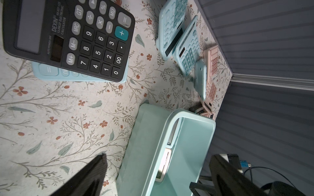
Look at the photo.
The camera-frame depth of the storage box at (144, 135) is 25.5 cm.
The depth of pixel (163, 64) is 33.9 cm.
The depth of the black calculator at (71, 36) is 16.2 cm.
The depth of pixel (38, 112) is 19.2 cm.
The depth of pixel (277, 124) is 56.5 cm.
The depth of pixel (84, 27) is 16.6 cm.
